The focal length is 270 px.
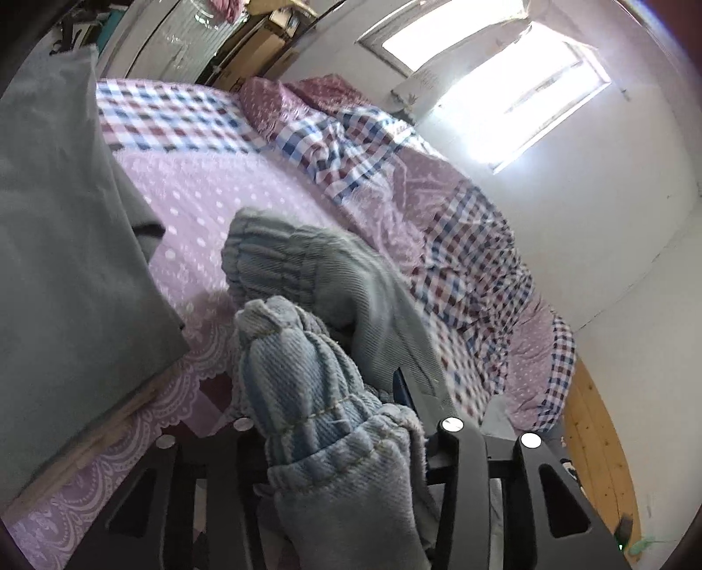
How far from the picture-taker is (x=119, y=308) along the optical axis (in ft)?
0.29

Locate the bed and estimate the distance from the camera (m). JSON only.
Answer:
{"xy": [197, 197], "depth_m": 0.247}

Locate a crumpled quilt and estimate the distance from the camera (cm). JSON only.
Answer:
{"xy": [439, 219], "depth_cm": 72.8}

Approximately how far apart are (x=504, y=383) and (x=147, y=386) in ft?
3.03

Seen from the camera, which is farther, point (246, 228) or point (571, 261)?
point (571, 261)

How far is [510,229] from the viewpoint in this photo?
90.9 centimetres

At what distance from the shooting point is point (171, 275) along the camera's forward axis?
0.16 m

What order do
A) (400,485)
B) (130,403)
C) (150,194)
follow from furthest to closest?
(150,194), (130,403), (400,485)

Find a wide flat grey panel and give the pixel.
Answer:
(57, 219)

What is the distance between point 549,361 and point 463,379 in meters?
0.59

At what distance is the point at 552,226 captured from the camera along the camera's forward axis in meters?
1.05

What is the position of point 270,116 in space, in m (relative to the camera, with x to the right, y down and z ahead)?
(-0.169, -0.413, 0.477)

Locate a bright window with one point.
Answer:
[505,88]

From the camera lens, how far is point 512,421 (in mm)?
712

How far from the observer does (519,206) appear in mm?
1071

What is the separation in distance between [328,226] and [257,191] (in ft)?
0.50

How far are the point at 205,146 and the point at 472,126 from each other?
50.46 inches

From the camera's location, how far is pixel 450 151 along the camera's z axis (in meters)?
1.06

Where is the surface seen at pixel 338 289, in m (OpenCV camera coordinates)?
(-0.003, -0.006, 0.131)

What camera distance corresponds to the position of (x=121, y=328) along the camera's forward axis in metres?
0.09
